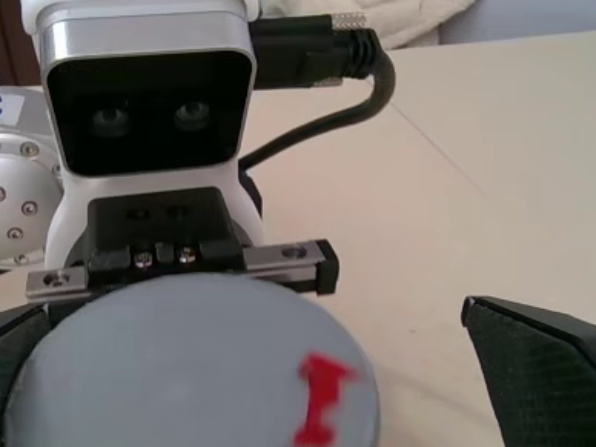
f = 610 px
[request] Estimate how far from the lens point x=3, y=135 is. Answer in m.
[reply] 0.195 m, roughly.
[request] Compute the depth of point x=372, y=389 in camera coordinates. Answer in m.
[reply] Around 0.081 m.
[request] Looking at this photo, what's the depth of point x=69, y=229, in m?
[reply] The depth is 0.153 m.
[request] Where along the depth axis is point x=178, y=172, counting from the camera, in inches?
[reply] Depth: 5.9 in.
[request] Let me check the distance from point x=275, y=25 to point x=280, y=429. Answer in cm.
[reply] Roughly 10.2 cm.
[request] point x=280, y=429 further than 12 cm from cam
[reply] no
